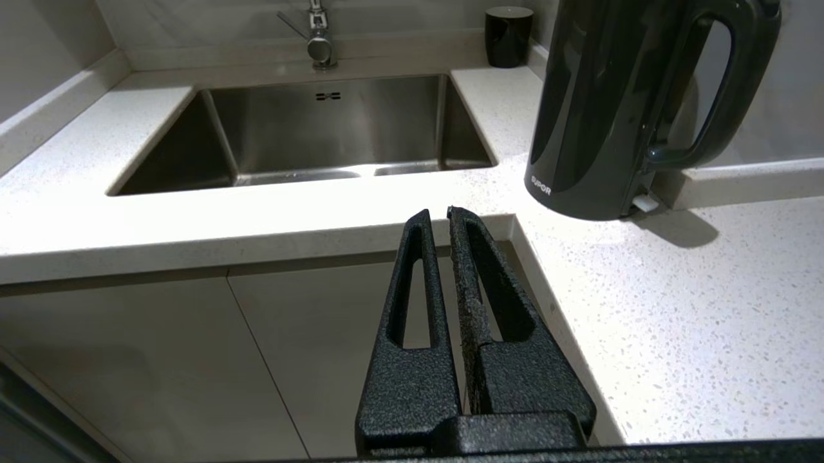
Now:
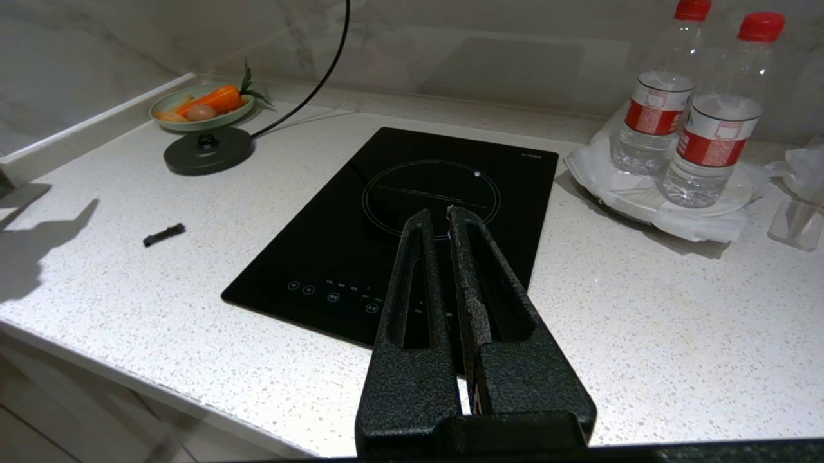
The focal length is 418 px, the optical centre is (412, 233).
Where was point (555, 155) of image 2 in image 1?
hidden
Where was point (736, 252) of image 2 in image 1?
out of view
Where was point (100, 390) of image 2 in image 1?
[219, 361]
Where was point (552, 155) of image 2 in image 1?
hidden
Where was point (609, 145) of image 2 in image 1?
hidden
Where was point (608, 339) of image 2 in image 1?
[753, 298]
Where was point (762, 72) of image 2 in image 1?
out of view
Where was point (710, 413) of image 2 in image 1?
out of view
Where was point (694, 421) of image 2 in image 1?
out of view
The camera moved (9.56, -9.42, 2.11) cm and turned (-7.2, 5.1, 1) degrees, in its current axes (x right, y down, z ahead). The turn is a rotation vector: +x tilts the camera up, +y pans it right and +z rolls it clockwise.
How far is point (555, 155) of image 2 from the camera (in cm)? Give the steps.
In image 1: hidden, so can't triangulate
Depth ≈ 63.3 cm
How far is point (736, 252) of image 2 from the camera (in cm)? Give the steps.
In image 1: out of view, so can't triangulate
Depth ≈ 46.9 cm
